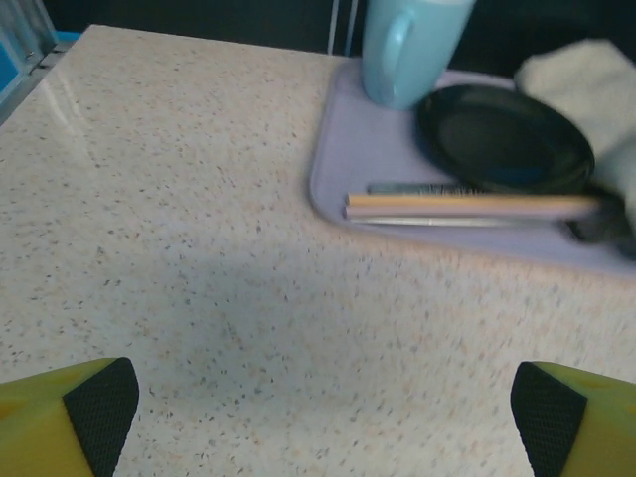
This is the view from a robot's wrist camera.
Between the point at x=127, y=139 and the point at x=65, y=257, the greater distance from the camera belongs to the point at x=127, y=139.
The camera sees the point at x=281, y=83 at a depth of 38 cm.
In the depth comparison of the point at x=569, y=314 and the point at x=448, y=24, the closer one is the point at x=569, y=314.
The distance from the point at x=569, y=314 to the point at x=127, y=139 is 36 cm.
In camera coordinates, the point at x=381, y=17 has a depth of 30 cm.
The distance from the camera to the point at x=318, y=222 is 28 cm.
